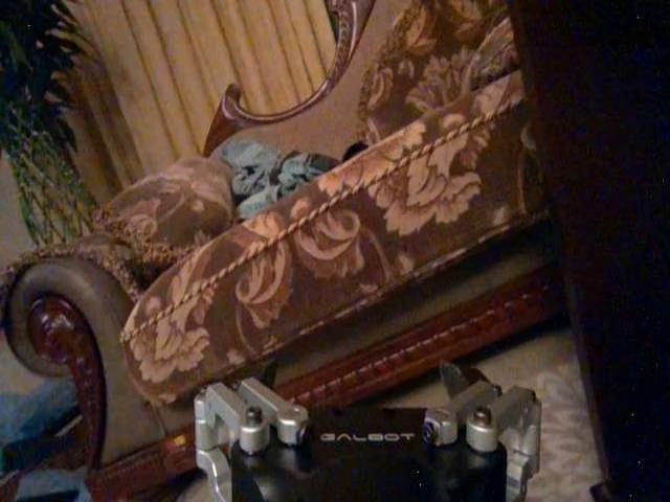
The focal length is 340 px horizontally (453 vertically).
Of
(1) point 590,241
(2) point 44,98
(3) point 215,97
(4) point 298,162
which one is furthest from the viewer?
(3) point 215,97

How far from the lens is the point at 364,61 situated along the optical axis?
1550 millimetres

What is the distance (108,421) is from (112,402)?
5.1 cm

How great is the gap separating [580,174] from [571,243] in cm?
5.6

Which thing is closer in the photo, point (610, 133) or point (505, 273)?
point (610, 133)

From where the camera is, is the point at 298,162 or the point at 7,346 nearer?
the point at 7,346

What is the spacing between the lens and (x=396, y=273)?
668 mm

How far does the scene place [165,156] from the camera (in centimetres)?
241.5

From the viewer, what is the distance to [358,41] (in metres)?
1.569

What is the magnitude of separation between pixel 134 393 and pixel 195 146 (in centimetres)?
182.5

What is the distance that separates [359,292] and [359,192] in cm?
14.8

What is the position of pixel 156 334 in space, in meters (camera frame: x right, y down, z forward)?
(-0.405, 0.129, 0.755)

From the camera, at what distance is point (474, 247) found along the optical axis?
0.648m

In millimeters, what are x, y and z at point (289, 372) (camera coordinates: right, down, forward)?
(-120, 214, 839)

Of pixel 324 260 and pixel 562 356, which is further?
pixel 562 356

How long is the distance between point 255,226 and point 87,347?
515mm

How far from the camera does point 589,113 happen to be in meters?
0.324

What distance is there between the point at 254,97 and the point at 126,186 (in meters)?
1.059

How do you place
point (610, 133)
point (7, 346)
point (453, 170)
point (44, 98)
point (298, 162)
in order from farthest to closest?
point (44, 98)
point (298, 162)
point (7, 346)
point (453, 170)
point (610, 133)

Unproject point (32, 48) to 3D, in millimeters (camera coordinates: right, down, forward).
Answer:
(-1636, -839, 1816)

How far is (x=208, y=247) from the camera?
779mm

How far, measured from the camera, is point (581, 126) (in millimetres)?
329

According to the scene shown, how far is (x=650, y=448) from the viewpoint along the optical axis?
1.278 ft
